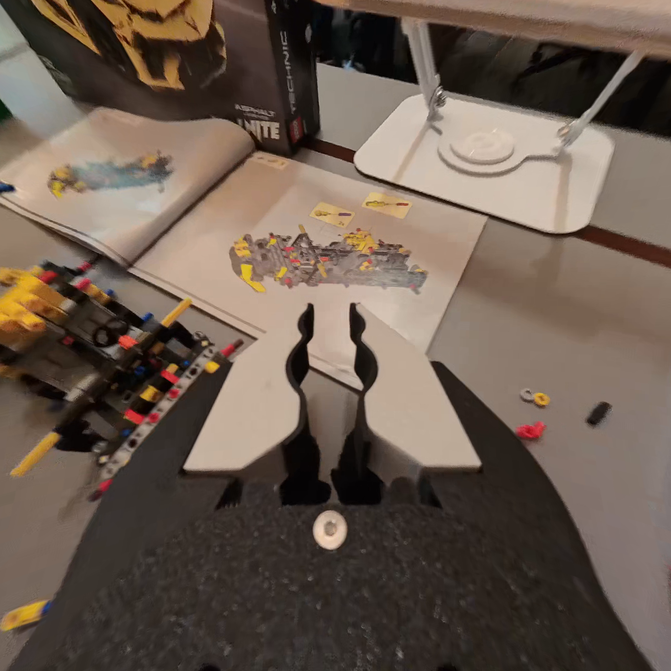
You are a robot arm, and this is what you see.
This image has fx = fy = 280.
<question>how far is the point at 666,503 from the half-built model @ 109,348 in real life
In mm, please. Just the number.</question>
<answer>339</answer>
<question>I want the one farther from the camera, the point at 189,112 or the point at 91,215.</question>
<answer>point at 189,112</answer>
<question>What's the camera depth reading for the half-built model @ 109,348 in mm? Just the number.</question>
<answer>183</answer>
<question>Which of the point at 74,278 and the point at 666,503 is at the front, depth-wise?</question>
<answer>point at 666,503</answer>
<question>The point at 275,308 vs the point at 178,130, which is nearer the lens?</question>
<answer>point at 275,308</answer>
<question>Calculate the distance from the point at 22,81 to the point at 91,215. In mm, please. Just the number.</question>
<answer>418</answer>
<question>What's the range from the camera to the point at 22,81 in mm? Just the number.</question>
<answer>441</answer>
<question>How far apart are the point at 189,112 and the point at 275,308 in real space, point to point in mm? Just the number.</question>
<answer>284</answer>
